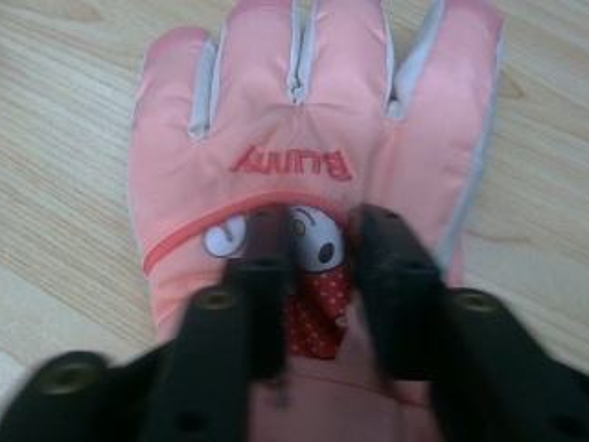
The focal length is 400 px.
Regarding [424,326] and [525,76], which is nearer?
[424,326]

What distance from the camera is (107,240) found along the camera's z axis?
0.407 ft

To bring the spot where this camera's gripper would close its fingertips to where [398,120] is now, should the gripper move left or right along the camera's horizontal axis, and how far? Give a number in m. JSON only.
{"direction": "right", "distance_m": 0.020}

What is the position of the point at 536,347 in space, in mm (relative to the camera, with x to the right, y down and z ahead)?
(36, 19, 59)

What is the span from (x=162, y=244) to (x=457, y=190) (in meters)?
0.072

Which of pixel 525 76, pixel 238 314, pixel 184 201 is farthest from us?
pixel 525 76

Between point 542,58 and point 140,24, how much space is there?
0.171m

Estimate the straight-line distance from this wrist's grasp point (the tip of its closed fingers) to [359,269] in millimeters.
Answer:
26

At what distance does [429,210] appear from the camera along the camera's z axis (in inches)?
3.92

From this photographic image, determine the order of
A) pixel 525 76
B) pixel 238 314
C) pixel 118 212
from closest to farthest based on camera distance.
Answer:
pixel 238 314, pixel 118 212, pixel 525 76

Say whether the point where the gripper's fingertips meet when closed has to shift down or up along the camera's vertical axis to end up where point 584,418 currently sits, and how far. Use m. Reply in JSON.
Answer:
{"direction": "down", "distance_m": 0.017}

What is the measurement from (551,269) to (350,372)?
0.098m

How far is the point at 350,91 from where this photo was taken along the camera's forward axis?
0.312 ft

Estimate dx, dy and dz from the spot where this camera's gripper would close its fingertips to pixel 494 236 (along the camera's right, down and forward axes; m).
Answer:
(0.065, -0.001, 0.031)

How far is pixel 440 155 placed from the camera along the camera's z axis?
3.88 inches

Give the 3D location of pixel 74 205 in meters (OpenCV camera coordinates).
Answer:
(-0.071, -0.005, 0.127)

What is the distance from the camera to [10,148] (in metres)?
0.131

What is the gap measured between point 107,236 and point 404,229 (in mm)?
91

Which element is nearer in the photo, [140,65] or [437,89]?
[437,89]

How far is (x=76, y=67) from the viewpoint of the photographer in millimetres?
145

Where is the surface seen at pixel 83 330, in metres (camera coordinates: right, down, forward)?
(-0.061, 0.032, 0.114)

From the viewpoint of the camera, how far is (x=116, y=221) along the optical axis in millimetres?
127

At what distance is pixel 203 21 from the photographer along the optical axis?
0.160 metres

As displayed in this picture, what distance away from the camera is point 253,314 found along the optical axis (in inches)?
2.88

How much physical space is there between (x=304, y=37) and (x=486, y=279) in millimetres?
98

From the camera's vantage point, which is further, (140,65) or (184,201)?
(140,65)

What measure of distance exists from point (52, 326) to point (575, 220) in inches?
7.11
